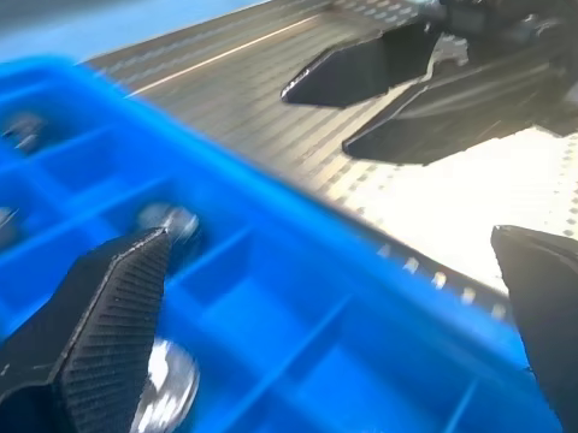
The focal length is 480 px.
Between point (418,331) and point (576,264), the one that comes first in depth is point (576,264).
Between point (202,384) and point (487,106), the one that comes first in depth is point (487,106).
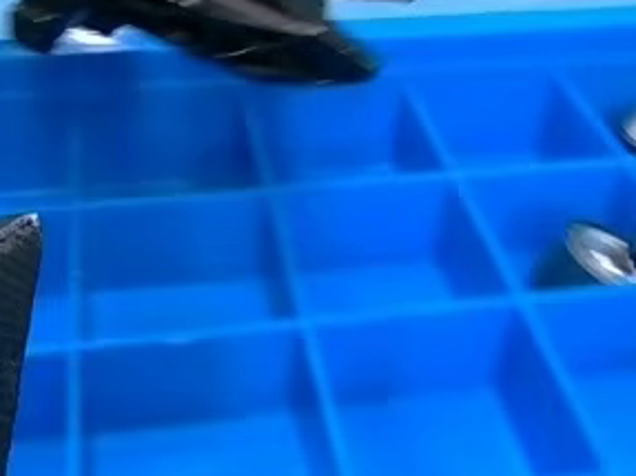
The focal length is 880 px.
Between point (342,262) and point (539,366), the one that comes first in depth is point (539,366).
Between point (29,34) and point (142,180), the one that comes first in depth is point (29,34).
